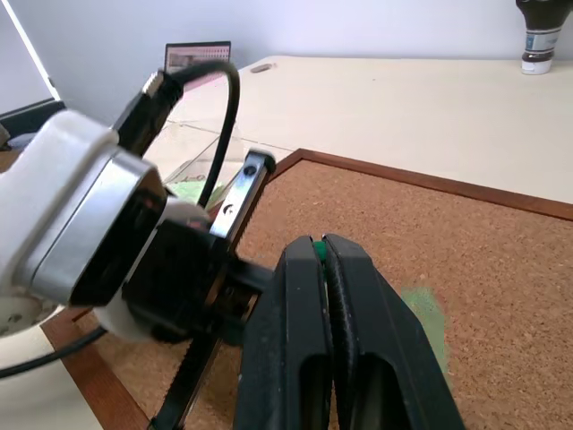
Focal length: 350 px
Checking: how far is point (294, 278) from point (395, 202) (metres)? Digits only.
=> 0.234
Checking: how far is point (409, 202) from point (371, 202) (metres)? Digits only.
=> 0.030
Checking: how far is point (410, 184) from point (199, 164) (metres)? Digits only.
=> 0.264
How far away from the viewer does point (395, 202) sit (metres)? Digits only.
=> 0.288
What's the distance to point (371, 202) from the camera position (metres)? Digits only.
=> 0.294
